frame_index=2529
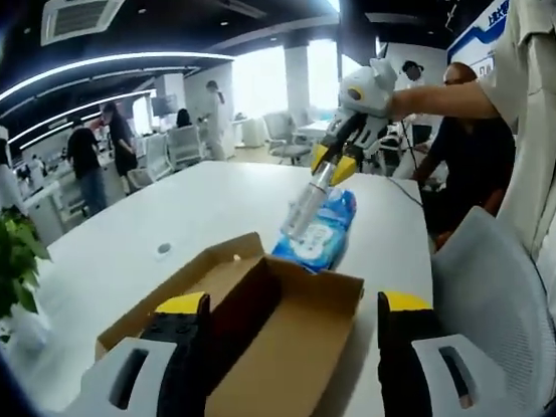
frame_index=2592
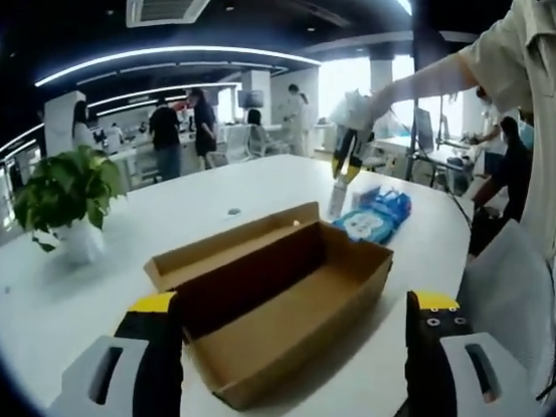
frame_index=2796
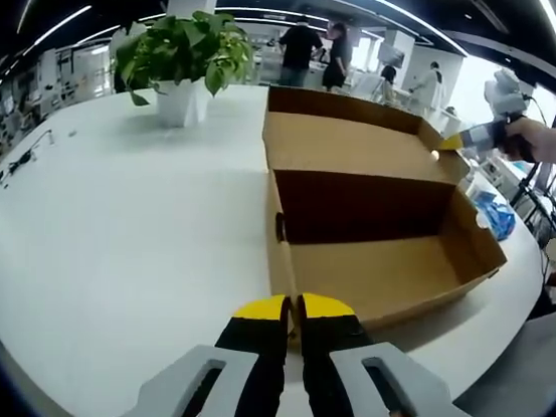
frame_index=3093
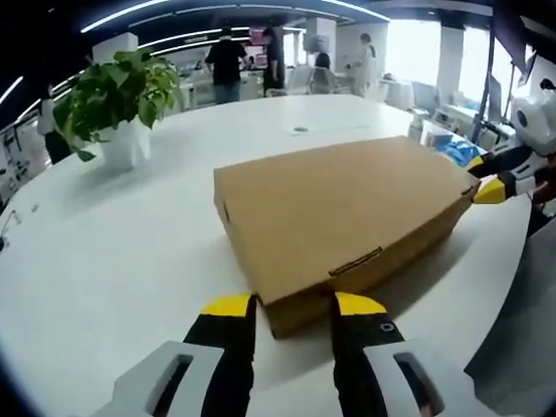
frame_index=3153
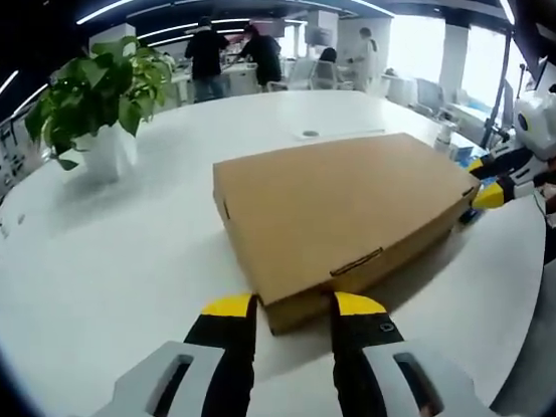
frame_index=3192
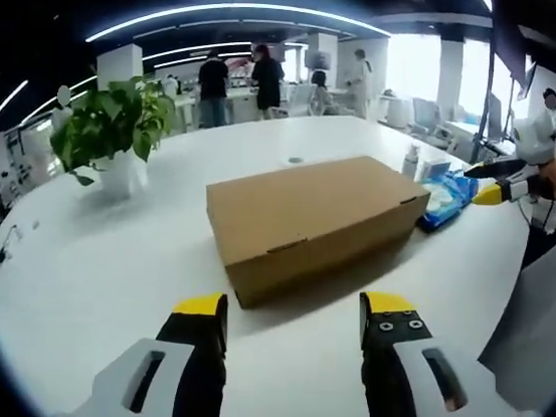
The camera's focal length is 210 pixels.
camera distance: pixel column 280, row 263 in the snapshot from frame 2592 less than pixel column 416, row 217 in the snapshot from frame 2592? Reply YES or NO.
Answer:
YES
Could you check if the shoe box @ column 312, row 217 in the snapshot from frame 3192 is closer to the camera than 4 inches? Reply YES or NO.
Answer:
NO
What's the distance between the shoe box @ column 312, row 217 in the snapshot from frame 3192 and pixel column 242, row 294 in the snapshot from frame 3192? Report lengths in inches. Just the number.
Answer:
4.5
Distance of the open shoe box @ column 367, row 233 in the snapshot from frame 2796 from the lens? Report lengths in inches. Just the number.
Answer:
10.2
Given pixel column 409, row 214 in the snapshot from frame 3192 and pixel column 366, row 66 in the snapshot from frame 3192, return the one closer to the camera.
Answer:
pixel column 409, row 214 in the snapshot from frame 3192
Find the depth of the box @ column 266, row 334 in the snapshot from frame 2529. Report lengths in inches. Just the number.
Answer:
11.0
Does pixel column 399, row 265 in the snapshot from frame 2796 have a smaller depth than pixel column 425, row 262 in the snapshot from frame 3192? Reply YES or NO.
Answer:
YES
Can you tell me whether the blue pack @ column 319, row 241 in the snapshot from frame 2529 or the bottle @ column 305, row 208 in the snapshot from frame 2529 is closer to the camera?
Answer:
bottle
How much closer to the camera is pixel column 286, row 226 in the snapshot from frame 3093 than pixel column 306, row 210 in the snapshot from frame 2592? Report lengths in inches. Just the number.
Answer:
11.2
